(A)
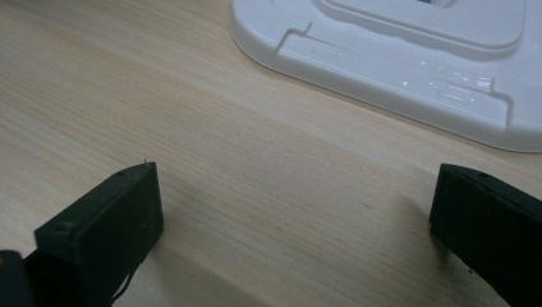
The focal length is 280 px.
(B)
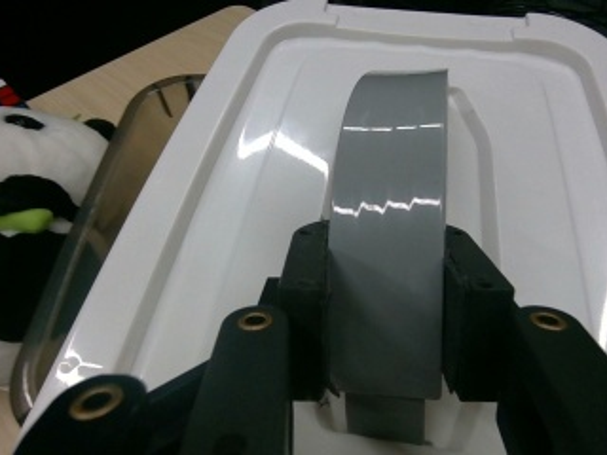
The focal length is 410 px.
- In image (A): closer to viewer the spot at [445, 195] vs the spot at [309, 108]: the spot at [445, 195]
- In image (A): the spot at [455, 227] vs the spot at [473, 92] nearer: the spot at [455, 227]
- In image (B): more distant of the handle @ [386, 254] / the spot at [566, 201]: the spot at [566, 201]
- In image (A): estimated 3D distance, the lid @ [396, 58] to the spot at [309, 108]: 0.045 m
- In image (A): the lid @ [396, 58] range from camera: 0.122 m
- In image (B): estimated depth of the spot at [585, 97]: 0.183 m
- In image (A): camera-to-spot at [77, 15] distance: 0.148 m
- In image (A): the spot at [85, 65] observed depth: 0.132 m
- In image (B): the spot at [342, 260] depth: 0.095 m
